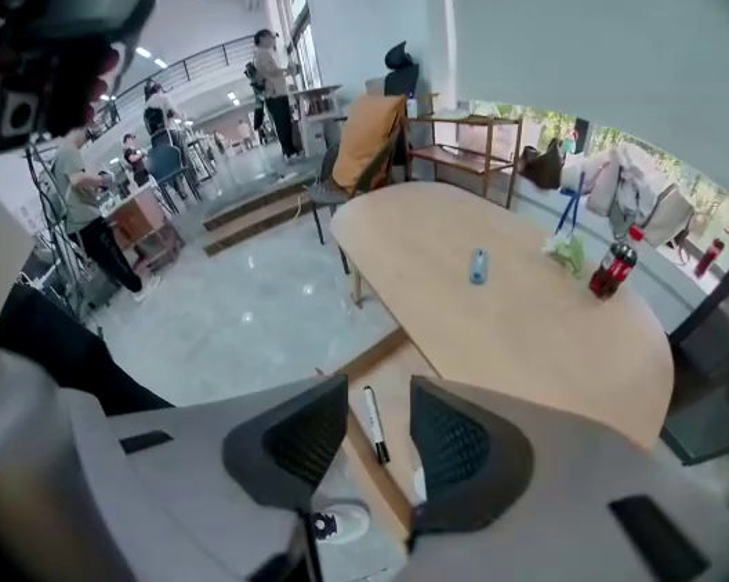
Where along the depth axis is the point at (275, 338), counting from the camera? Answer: roughly 96.3 cm
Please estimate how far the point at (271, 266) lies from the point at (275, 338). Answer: roughly 57.3 cm
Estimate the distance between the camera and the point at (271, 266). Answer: roughly 133.8 cm
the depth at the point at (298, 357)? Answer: roughly 88.2 cm
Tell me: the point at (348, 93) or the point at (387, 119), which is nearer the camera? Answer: the point at (387, 119)
